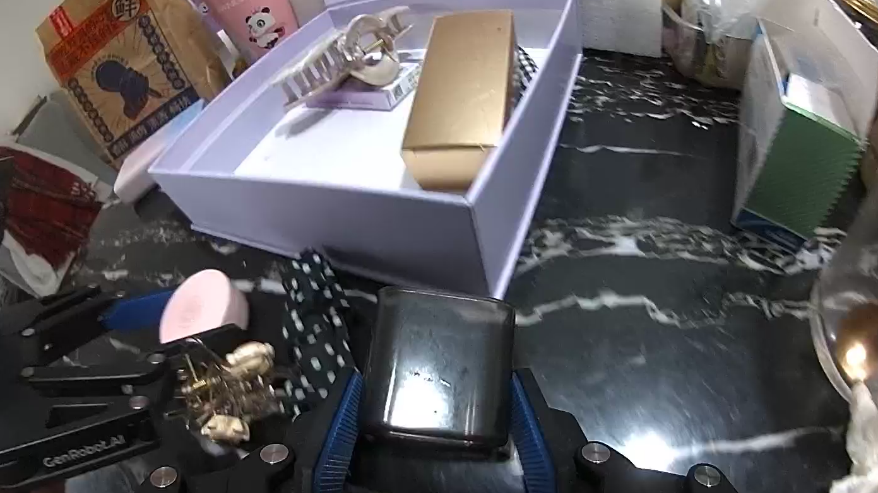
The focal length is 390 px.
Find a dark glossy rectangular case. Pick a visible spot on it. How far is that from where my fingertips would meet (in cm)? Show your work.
Where the fingertips would meet: pixel (439, 382), depth ~ 12.9 cm
Dark glossy rectangular case: pixel (440, 369), depth ~ 10.6 cm
Ahead = object depth - fingertip depth = 10.6 - 12.9 = -2.3 cm
Right of the fingertips ~ 0.0 cm
Down from the fingertips ~ -1.0 cm
Distance = sqrt(ahead**2 + right**2 + down**2) = sqrt((-2.3)**2 + 0.0**2 + (-1.0)**2) = 2.5 cm
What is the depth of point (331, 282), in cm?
15.9
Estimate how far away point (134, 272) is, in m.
0.24
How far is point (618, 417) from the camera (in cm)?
11.8
